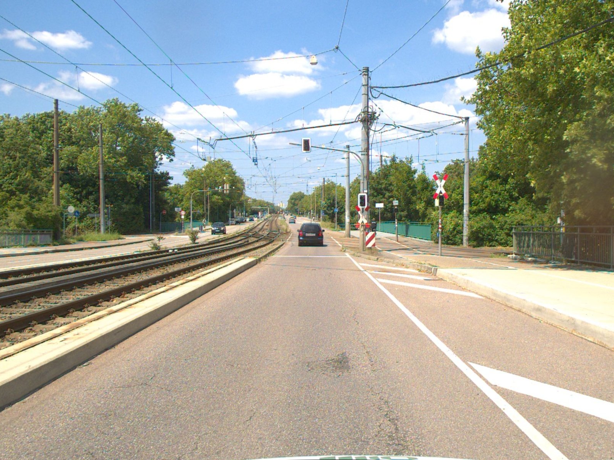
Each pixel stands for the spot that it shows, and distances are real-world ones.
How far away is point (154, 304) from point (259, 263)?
15.2m

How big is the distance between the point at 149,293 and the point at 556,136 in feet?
42.6

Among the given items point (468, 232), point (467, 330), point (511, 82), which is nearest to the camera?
point (467, 330)

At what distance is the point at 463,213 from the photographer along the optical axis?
141ft

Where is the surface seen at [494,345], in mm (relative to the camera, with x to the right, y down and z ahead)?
(2494, 1464, 8132)

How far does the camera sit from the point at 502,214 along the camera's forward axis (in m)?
41.1

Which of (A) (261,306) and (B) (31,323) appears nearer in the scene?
(B) (31,323)

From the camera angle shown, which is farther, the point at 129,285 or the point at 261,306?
the point at 129,285

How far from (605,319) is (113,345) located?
6727 mm

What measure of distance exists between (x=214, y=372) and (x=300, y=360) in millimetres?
1050

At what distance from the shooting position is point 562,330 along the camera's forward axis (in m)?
9.38

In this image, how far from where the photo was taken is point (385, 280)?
18.1 meters

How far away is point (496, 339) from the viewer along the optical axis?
848 cm

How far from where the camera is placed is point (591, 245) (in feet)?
62.2

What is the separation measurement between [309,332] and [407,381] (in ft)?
10.3

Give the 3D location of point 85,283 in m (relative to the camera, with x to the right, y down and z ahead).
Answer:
(-5.21, 1.20, 14.88)

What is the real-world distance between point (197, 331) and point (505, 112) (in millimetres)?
14436

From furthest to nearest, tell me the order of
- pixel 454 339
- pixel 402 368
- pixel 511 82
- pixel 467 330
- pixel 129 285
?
1. pixel 511 82
2. pixel 129 285
3. pixel 467 330
4. pixel 454 339
5. pixel 402 368

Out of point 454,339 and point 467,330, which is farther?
point 467,330

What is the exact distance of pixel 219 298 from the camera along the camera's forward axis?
43.5ft

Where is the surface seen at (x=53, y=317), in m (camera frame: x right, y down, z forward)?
(-3.73, 1.23, 9.34)

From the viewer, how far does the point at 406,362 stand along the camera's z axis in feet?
23.0

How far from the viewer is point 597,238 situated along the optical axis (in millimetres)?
18535
